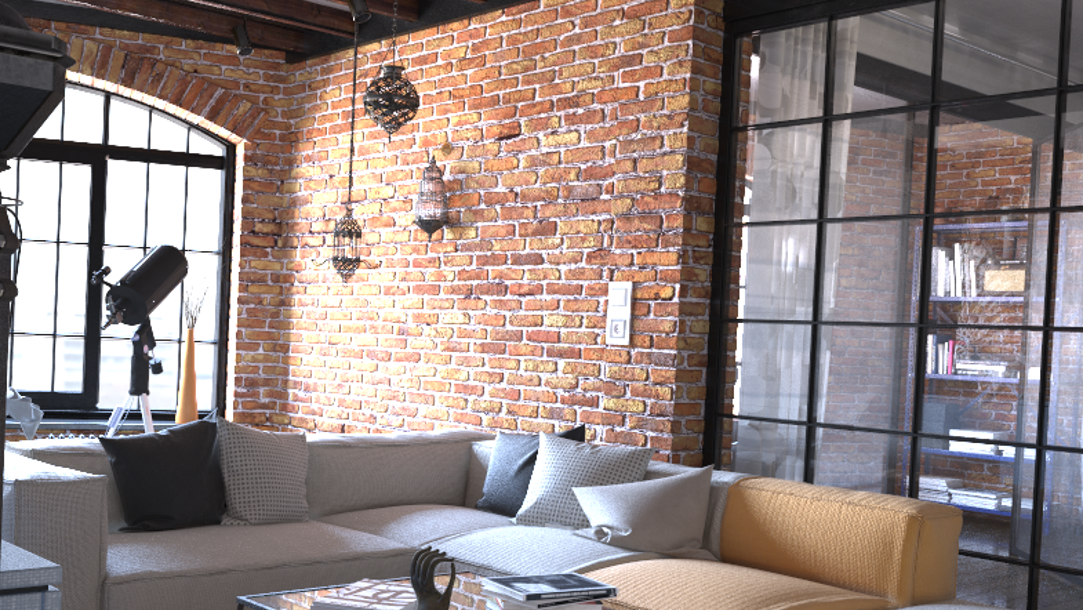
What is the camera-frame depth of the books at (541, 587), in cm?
291.6
